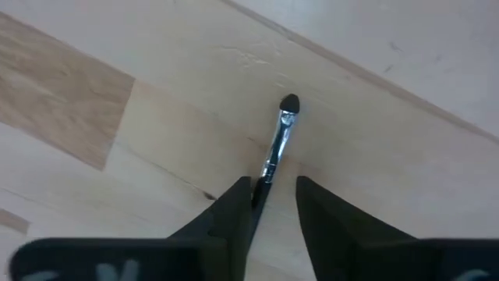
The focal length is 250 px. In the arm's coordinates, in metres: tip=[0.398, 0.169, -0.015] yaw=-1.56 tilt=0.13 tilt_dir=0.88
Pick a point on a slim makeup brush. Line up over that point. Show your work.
Slim makeup brush: pixel (277, 144)
Spot straight below the gripper: (274, 184)
Offset right in the image ≈ 0.001 m
Offset up in the image ≈ 0.019 m
Image right, in the arm's axes = (cos(yaw), sin(yaw)) = (cos(-1.56), sin(-1.56)) = (0.011, -1.000)
Image up, in the arm's axes = (-sin(yaw), cos(yaw)) = (1.000, 0.011)
Move = offset right × image right + offset up × image up = 0.001 × (0.011, -1.000) + 0.019 × (1.000, 0.011) = (0.019, -0.001) m
Target = tip + move = (0.398, 0.169) + (0.019, -0.001) = (0.417, 0.168) m
Distance to move = √(0.019² + (-0.001)²) = 0.019 m
Lined up before the move (within 0.02 m)? 0.019 < 0.02, so yes
